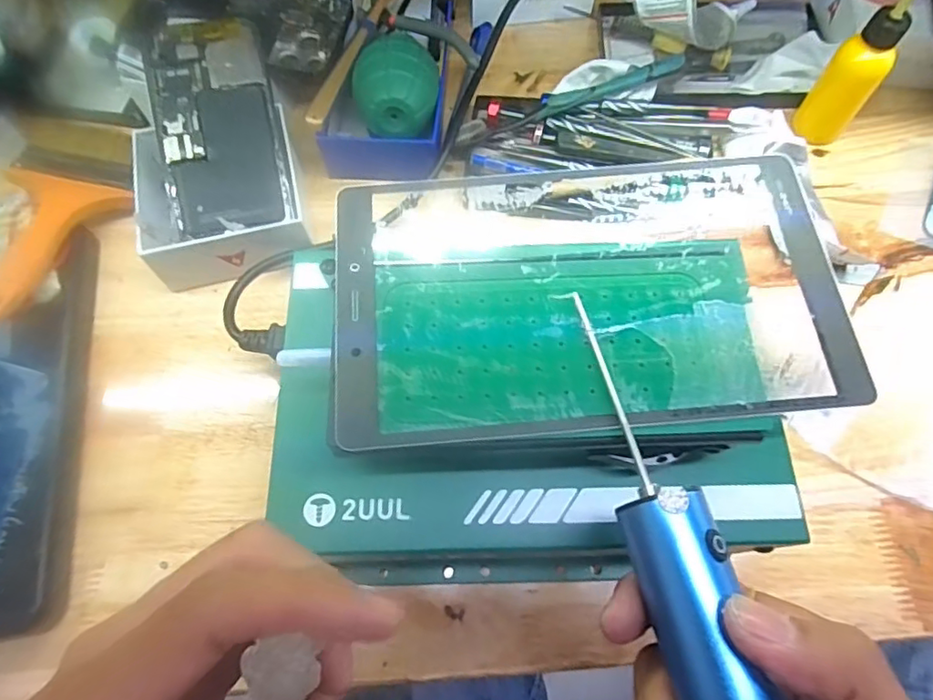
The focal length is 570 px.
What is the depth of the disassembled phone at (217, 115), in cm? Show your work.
Edge pixels: (195, 20), (238, 230)
True size across the line of sight ≈ 14.8 cm
Size in pixels = sqrt((238 - 195)^2 + (230 - 20)^2) = 214 px
Depth = focal length * true size / size in pixels = 570 * 14.8 / 214 = 39.4 cm
